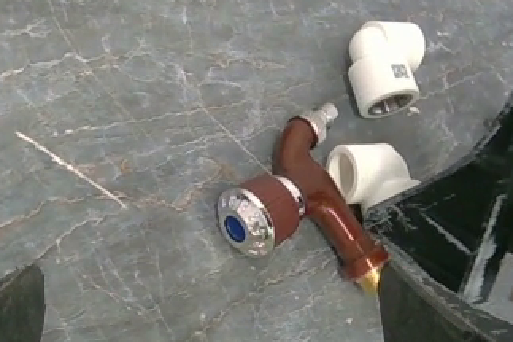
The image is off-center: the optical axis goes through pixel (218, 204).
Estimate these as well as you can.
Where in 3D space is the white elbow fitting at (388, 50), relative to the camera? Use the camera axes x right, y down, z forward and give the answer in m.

(0.103, -0.093, 0.376)

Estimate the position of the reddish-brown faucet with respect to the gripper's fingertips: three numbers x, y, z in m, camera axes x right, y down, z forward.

(0.023, -0.014, 0.158)

